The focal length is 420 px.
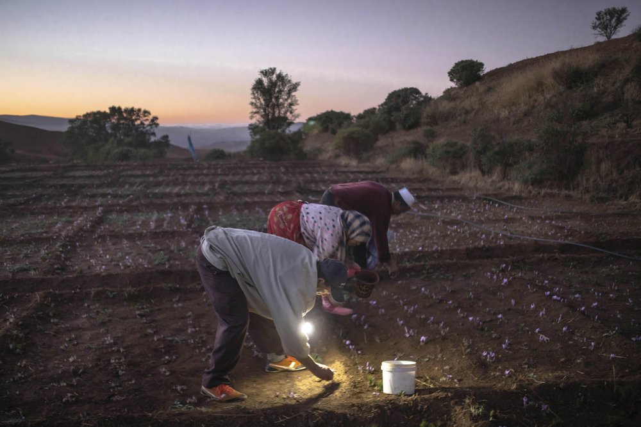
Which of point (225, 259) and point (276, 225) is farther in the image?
point (276, 225)

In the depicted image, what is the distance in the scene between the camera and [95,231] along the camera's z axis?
874cm

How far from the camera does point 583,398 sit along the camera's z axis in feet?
10.2

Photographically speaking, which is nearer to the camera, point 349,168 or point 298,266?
point 298,266

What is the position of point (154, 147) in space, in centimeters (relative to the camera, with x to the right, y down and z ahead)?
(-1611, -642, 4053)

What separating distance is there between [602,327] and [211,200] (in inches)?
391

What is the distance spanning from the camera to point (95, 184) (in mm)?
14906

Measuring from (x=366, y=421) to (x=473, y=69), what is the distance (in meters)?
36.1

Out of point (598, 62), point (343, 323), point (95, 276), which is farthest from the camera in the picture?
point (598, 62)

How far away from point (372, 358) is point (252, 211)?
7052mm

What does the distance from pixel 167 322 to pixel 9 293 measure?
96.7 inches

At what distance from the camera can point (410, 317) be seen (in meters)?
5.02

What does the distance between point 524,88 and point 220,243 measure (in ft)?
78.5

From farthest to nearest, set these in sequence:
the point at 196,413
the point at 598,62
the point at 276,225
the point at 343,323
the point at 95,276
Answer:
the point at 598,62
the point at 95,276
the point at 343,323
the point at 276,225
the point at 196,413

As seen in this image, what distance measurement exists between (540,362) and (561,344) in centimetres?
45

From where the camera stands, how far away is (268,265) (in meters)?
2.97

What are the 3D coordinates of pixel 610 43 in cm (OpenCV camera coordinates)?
(1753, -1029, 2530)

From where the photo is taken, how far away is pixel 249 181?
16109 millimetres

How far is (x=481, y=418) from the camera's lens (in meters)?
2.79

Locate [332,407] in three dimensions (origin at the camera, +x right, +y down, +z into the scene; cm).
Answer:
(8, 139, 299)

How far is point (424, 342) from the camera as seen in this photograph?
175 inches

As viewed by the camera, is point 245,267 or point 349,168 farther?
point 349,168

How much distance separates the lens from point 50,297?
5320mm
